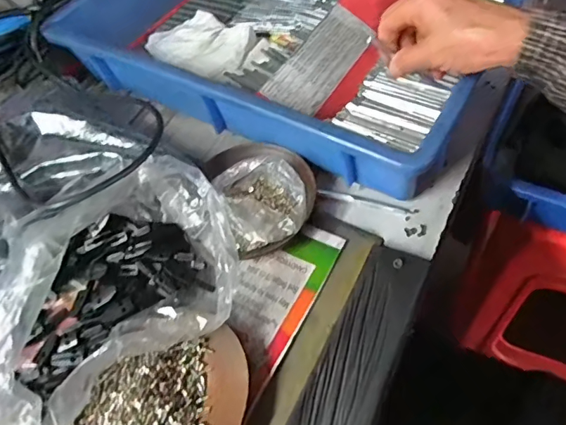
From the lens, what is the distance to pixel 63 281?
399 millimetres

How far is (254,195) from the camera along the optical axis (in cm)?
41.5

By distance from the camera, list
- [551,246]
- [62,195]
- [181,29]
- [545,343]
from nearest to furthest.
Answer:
[62,195] → [551,246] → [181,29] → [545,343]

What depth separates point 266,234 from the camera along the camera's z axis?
14.71 inches

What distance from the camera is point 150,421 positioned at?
12.52 inches

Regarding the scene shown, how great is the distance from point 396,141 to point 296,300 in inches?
6.33

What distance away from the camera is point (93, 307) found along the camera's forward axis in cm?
38.0

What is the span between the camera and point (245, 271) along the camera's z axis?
15.21 inches

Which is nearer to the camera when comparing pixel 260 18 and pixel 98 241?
pixel 98 241

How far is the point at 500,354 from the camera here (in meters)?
0.732

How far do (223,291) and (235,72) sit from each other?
0.268 metres

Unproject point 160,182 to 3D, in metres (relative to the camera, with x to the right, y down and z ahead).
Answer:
(-0.098, -0.025, 0.390)

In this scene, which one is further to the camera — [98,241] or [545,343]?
[545,343]

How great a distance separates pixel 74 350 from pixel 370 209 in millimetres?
252

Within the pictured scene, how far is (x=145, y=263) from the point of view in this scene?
385 mm

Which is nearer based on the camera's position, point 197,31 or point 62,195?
point 62,195

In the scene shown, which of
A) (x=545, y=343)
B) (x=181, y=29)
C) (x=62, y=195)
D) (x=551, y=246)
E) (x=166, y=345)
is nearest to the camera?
(x=166, y=345)

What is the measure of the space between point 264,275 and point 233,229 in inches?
1.78

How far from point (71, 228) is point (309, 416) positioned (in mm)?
207

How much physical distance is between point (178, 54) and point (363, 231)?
309 mm

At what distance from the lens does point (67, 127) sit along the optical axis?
0.439 m

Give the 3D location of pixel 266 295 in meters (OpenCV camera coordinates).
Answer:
(-0.012, 0.065, 0.370)

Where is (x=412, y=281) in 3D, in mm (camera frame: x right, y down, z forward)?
(98, 52, 342)
